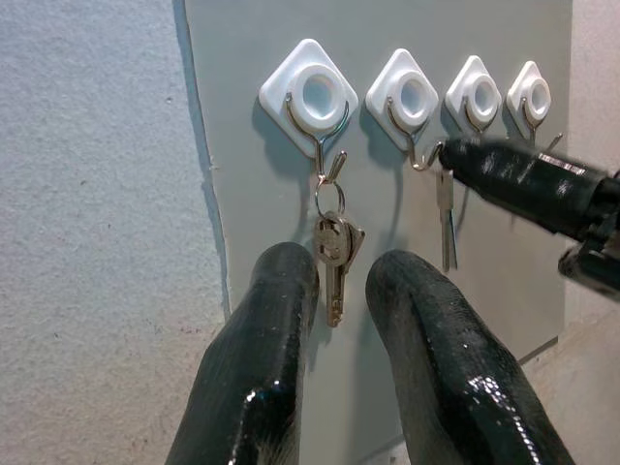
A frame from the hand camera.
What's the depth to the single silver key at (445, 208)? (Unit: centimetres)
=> 22.3 centimetres
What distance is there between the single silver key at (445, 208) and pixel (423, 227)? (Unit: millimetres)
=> 16 millimetres
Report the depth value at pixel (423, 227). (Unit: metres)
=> 0.228 metres
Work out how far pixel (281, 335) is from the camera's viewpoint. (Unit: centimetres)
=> 6.4 centimetres
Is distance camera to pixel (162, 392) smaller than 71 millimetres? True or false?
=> false
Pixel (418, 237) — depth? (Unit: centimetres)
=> 22.7 centimetres
